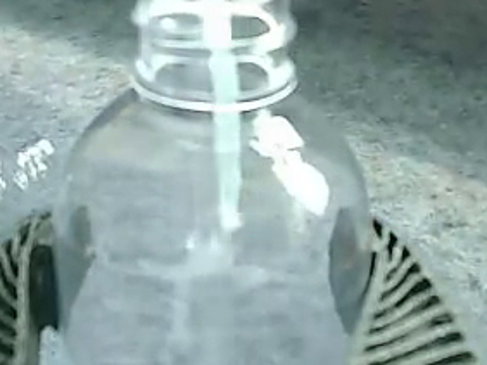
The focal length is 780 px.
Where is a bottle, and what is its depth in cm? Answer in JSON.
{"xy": [208, 324], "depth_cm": 10.0}
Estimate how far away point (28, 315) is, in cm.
10.2
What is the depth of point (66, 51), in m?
0.426
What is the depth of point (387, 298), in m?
0.102
